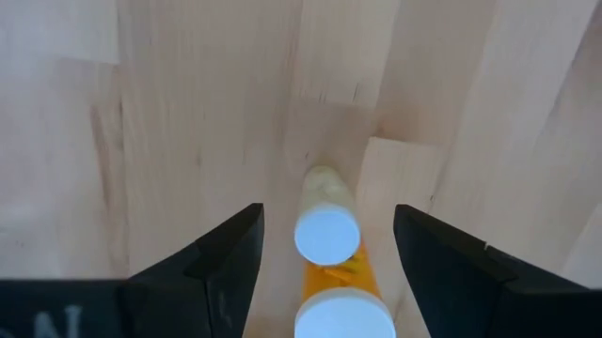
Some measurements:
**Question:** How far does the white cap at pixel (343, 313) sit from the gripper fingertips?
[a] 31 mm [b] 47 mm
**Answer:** [b] 47 mm

